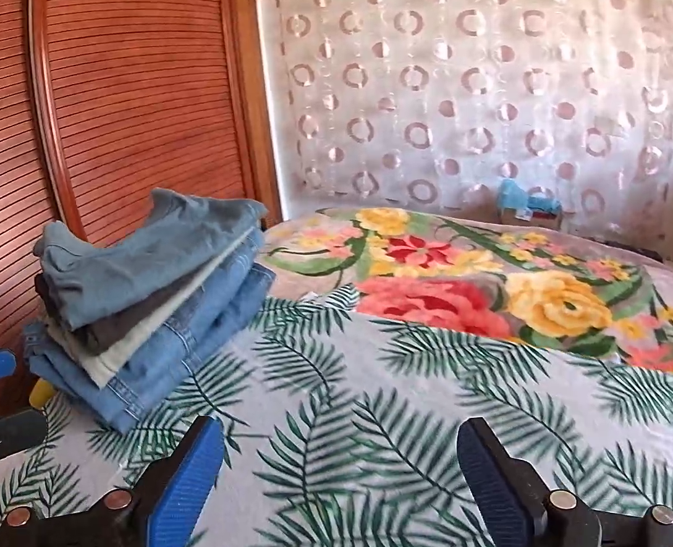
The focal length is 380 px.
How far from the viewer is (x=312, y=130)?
7.269 feet

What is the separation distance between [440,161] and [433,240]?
3.143 ft

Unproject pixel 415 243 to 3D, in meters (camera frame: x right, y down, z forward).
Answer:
(0.233, -0.091, 1.157)

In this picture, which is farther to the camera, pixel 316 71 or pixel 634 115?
pixel 316 71

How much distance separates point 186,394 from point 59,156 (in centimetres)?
74.5

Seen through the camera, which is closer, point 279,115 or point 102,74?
point 102,74

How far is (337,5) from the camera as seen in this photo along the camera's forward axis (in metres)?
1.811

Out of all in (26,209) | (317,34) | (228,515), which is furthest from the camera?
(317,34)

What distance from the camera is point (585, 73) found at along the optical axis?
1.423 m

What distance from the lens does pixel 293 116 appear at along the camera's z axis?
222.8cm

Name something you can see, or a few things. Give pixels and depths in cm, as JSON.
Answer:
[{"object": "bed", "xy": [405, 397], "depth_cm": 30.1}]

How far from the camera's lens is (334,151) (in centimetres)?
221.4

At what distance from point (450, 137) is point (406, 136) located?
230mm

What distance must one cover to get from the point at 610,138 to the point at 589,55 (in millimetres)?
416

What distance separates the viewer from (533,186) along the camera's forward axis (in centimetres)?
179.2

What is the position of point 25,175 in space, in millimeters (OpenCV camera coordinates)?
(-677, -250, 655)

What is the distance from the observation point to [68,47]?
0.664 m

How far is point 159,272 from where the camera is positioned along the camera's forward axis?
0.355 meters
